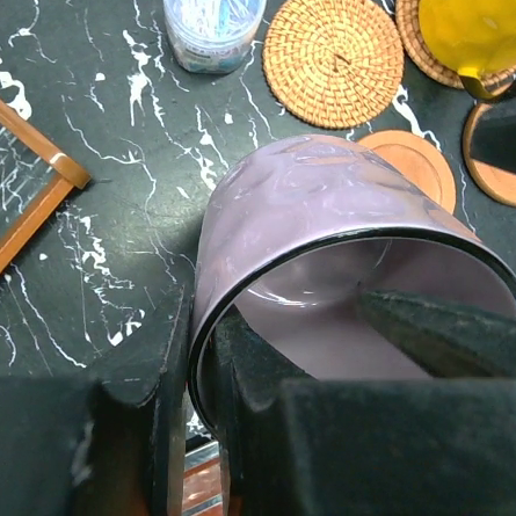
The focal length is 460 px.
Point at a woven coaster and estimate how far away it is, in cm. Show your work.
Location: (333, 55)
Edges: (266, 41), (401, 75)
Span in the image = sqrt((401 - 266)^2 + (75 - 41)^2) = 139 px
Real span ≈ 9.7 cm
Depth = focal length * real span / span in the image = 460 * 9.7 / 139 = 32.1 cm
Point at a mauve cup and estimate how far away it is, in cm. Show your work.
Location: (312, 223)
Edges: (194, 295), (471, 231)
Span in the image = sqrt((471 - 194)^2 + (295 - 231)^2) = 284 px
Real span ≈ 6.9 cm
Depth = focal length * real span / span in the image = 460 * 6.9 / 284 = 11.2 cm
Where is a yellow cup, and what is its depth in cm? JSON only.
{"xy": [492, 14], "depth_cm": 24.8}
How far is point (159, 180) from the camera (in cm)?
30.7
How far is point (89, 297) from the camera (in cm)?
30.3
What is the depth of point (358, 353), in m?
0.164
